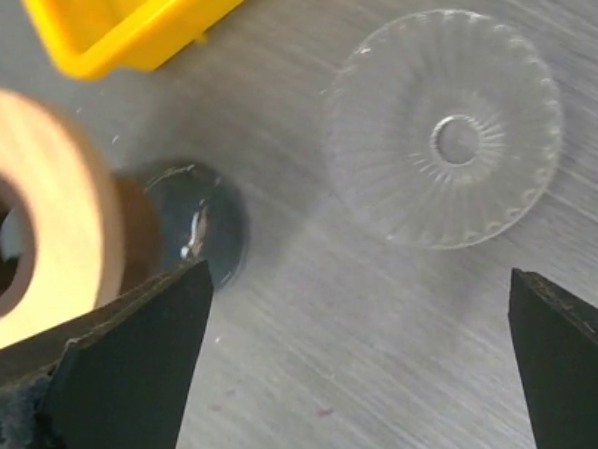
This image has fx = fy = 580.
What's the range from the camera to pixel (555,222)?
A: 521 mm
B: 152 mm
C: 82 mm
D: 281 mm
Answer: D
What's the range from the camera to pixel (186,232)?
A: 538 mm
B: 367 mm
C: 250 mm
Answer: B
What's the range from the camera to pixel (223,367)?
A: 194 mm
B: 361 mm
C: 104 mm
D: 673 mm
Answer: B
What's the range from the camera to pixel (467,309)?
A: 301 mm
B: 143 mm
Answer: A
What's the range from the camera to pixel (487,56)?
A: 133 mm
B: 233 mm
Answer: B
